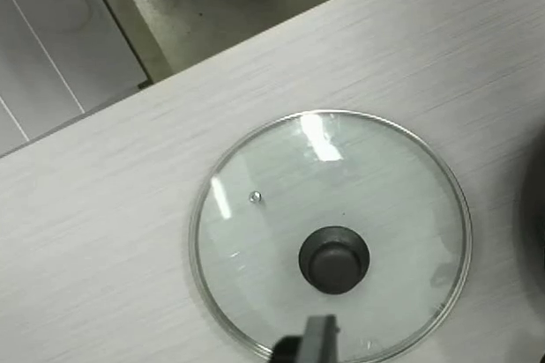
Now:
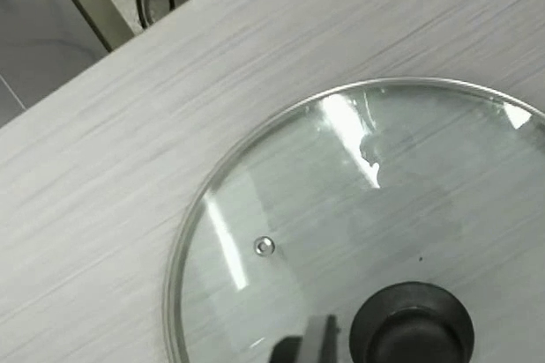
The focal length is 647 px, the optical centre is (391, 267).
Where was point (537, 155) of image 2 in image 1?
[417, 161]
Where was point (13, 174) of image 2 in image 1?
[106, 137]
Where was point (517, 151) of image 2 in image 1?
[406, 158]
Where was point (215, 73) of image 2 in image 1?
[235, 93]
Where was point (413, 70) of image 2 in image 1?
[350, 105]
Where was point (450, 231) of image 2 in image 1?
[363, 199]
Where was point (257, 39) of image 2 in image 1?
[262, 77]
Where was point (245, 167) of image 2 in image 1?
[247, 149]
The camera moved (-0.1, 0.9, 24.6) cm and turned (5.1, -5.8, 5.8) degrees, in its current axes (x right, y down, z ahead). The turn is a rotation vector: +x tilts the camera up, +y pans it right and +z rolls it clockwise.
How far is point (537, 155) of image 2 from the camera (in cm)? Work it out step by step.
Same point in image 1: (417, 161)
Lens distortion: small
Without the rotation = (417, 161) rotated by (-5.1, 5.8, -5.8) degrees = (474, 213)
Shift in x = 474 − 537 = -63 px
Pixels from centre = 474 − 391 = 83 px
Depth = (focal length × move right − pixels from centre × move ahead) ÷ shift = (647 × (-0.1) − 83 × 24.6) ÷ (-63) = (-64.7 − 2041.8) ÷ (-63) = -2106.5 ÷ (-63) = 33.4 cm
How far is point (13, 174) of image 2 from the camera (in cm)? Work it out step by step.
Same point in image 1: (106, 137)
Lens distortion: small
Without the rotation = (106, 137) rotated by (-5.1, 5.8, -5.8) degrees = (176, 224)
Shift in x = 176 − 13 = 163 px
Pixels from centre = 176 − 391 = -215 px
Depth = (focal length × move right − pixels from centre × move ahead) ÷ shift = (647 × (-0.1) − (-215) × 24.6) ÷ 163 = (-64.7 − (-5289)) ÷ 163 = 5224.3 ÷ 163 = 32.1 cm
